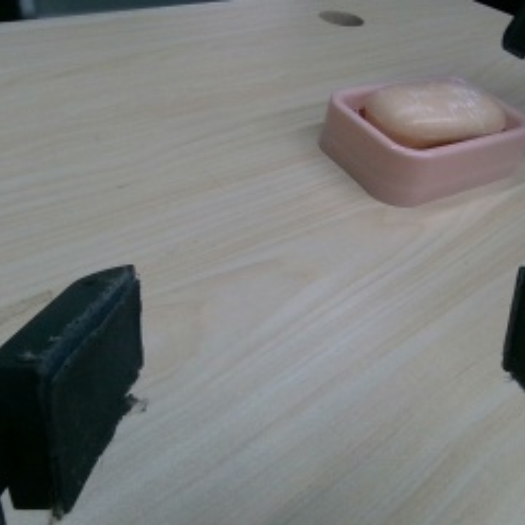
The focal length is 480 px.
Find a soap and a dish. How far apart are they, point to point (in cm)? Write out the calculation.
Soap: pixel (434, 110), depth ≈ 27.5 cm
Dish: pixel (425, 156), depth ≈ 25.6 cm
Offset in the image plane ≈ 3.3 cm
Depth offset = 27.5 - 25.6 = 1.9 cm
Total distance = √(offset in the image plane² + depth offset²) = √(3.3² + 1.9²) = 3.8 cm
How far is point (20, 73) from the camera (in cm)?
32.6
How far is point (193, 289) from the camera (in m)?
0.210
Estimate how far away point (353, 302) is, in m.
0.218
